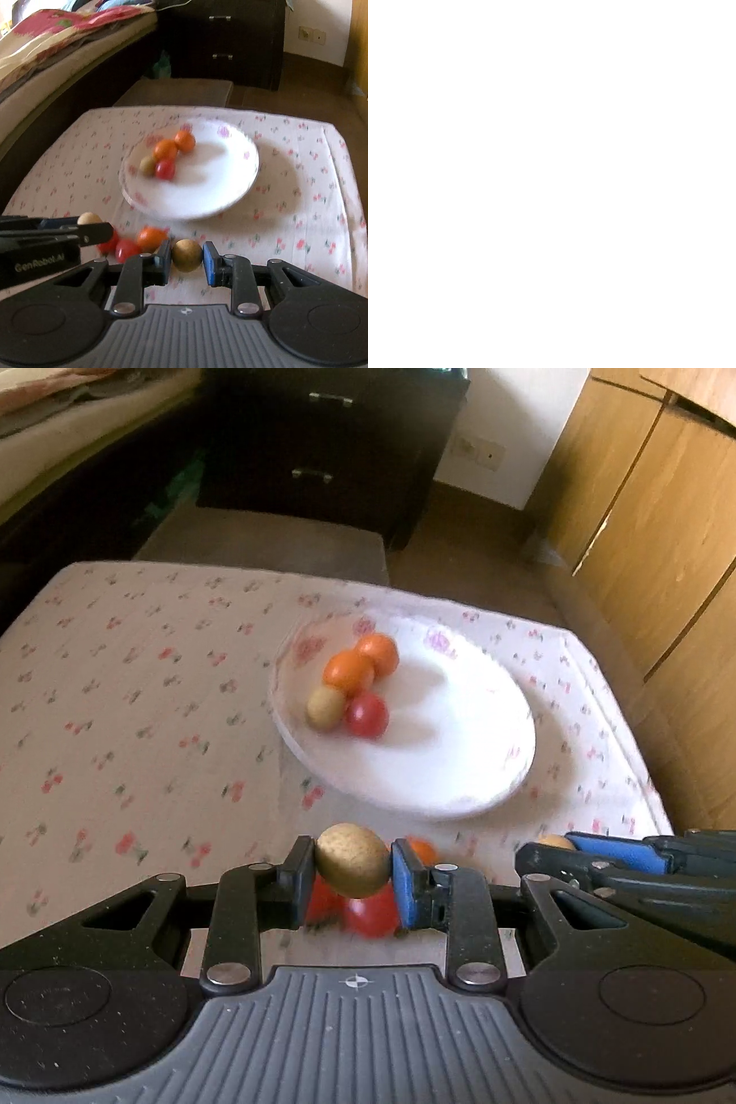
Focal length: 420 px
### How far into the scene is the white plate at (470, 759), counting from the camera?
292 millimetres

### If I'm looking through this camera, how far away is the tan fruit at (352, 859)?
142 millimetres

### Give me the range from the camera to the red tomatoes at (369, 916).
193 millimetres

